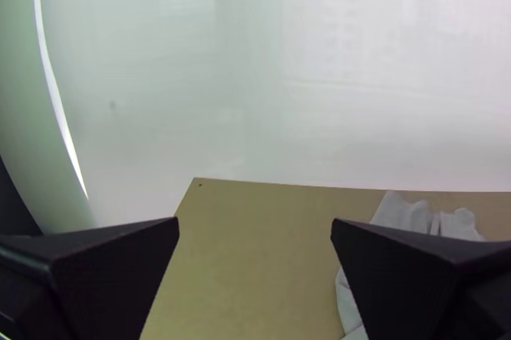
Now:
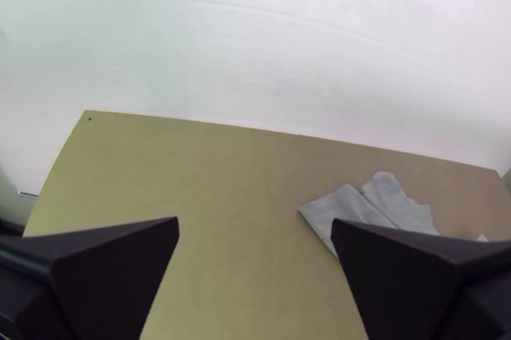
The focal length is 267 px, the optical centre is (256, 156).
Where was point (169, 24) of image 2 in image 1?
[268, 104]
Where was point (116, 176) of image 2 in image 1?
[231, 231]
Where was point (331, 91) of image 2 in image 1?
[405, 147]
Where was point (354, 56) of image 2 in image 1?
[420, 113]
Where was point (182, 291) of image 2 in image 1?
[294, 319]
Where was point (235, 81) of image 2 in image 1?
[327, 148]
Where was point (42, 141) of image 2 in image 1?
[145, 204]
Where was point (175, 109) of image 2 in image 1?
[276, 176]
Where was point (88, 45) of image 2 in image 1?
[196, 121]
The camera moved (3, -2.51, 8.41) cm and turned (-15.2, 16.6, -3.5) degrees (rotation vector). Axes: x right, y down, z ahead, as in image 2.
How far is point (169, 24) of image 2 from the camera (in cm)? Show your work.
Match in image 1: (268, 104)
Lens distortion: too large to triangulate
Depth by eye: about 36.2 cm
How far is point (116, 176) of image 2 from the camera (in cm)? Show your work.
Match in image 1: (231, 231)
Lens distortion: too large to triangulate
Depth by eye: about 36.1 cm
